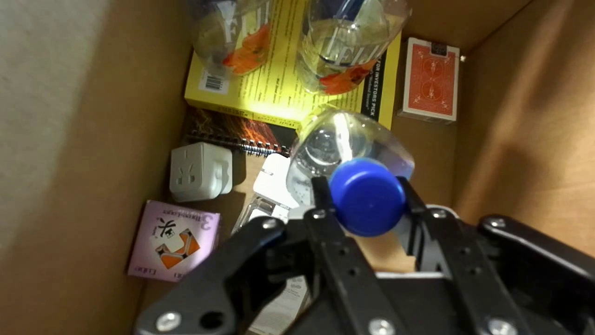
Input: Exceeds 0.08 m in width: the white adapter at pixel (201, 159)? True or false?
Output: False.
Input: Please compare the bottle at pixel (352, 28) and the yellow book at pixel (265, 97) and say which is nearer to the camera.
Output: Going with the bottle.
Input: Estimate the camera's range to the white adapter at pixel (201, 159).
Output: Roughly 30.0 cm from the viewpoint.
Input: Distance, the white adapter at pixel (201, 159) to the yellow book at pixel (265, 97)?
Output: Roughly 8.8 cm.
